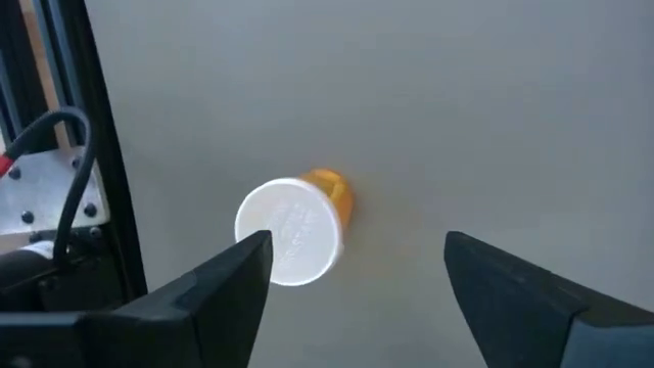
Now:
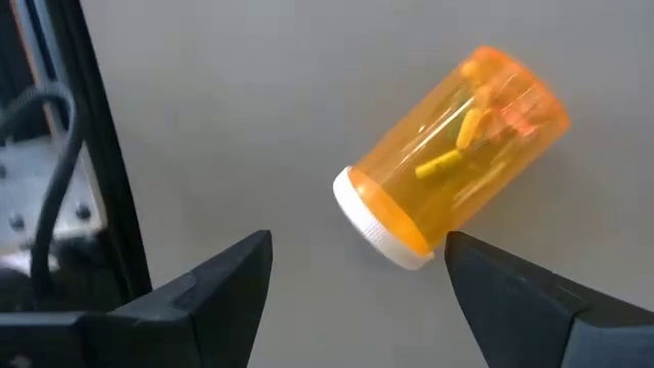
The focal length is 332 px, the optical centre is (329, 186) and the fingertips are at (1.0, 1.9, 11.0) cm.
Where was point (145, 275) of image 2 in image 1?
[139, 269]
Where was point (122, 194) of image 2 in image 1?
[122, 194]
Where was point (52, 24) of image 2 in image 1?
[68, 43]
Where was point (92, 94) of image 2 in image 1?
[99, 110]
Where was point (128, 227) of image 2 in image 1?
[126, 224]
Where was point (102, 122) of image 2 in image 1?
[108, 135]
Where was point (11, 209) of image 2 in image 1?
[25, 207]
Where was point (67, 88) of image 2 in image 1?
[81, 110]
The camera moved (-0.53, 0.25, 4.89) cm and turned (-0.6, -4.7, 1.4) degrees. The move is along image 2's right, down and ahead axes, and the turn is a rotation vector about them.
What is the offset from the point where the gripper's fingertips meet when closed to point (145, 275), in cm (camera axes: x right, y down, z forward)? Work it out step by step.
Same point in image 1: (139, 269)
Lens distortion: small
With the camera's turn undone = (139, 269) rotated by (0.6, 4.7, -1.4) degrees = (176, 266)
Shift in x = 176 − 145 = 31 px
Pixels from centre = 176 − 329 = -153 px
Depth = (focal length × move right − pixels from centre × move ahead) ÷ shift = (332 × (-0.53) − (-153) × 4.89) ÷ 31 = (-175.96 − (-748.17)) ÷ 31 = 572.21 ÷ 31 = 18.5 cm
Right of the camera ≈ -10.4 cm
Down from the camera ≈ 5.0 cm
Offset = (right, down, depth) − fingertips = (-10.4, 5.0, 18.5) − (1.0, 1.9, 11.0) = (-11.4, 3.1, 7.5) cm
Between the fingers? no
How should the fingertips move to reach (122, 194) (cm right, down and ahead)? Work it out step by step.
Same point in image 1: (122, 194)
Lens distortion: small
With the camera's turn undone = (122, 194) rotated by (0.6, 4.7, -1.4) degrees = (158, 195)
Shift in x = 158 − 122 = 36 px
Pixels from centre = 158 − 329 = -171 px
Depth = (focal length × move right − pixels from centre × move ahead) ÷ shift = (332 × (-0.53) − (-171) × 4.89) ÷ 36 = (-175.96 − (-836.19)) ÷ 36 = 660.23 ÷ 36 = 18.3 cm
Right of the camera ≈ -11.6 cm
Down from the camera ≈ 0.4 cm
Offset = (right, down, depth) − fingertips = (-11.6, 0.4, 18.3) − (1.0, 1.9, 11.0) = (-12.6, -1.5, 7.3) cm
Between the fingers? no
